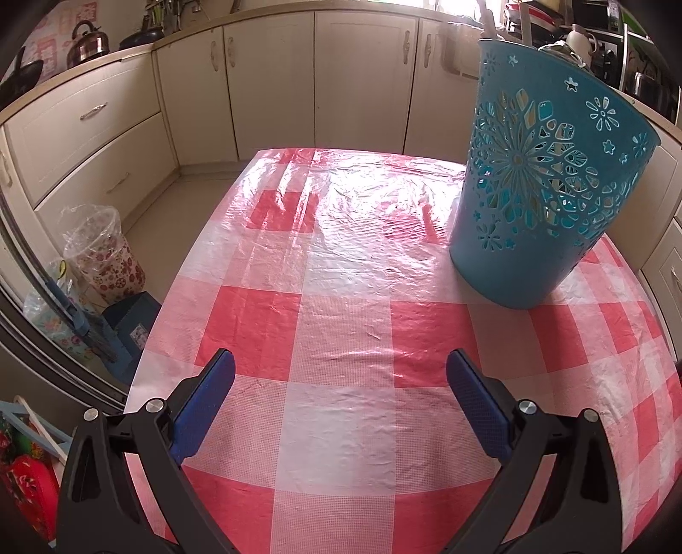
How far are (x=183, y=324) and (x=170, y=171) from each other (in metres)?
1.318

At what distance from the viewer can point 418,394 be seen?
122 mm

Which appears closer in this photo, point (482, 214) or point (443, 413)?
point (443, 413)

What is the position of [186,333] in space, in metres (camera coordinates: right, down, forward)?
(-0.091, 0.033, 0.134)

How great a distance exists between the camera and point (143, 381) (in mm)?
110

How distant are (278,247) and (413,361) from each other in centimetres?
11.9

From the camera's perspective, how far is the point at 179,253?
2.606ft

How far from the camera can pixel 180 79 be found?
2.430 feet

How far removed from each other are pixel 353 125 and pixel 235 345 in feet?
3.346

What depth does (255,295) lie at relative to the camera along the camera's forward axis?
0.157 metres

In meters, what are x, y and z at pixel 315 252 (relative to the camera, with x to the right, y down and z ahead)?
(-0.017, -0.018, 0.185)

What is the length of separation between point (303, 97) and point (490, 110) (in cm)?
98.6

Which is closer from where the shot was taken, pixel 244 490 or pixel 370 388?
pixel 244 490

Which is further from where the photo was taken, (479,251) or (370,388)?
(479,251)

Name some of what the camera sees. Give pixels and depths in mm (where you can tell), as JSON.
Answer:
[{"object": "lined floral bin", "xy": [106, 255]}, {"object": "red-and-white checked tablecloth", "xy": [341, 341], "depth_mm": 141}]

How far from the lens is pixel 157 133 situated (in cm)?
86.2

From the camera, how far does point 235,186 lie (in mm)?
229

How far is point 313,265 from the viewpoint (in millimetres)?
177
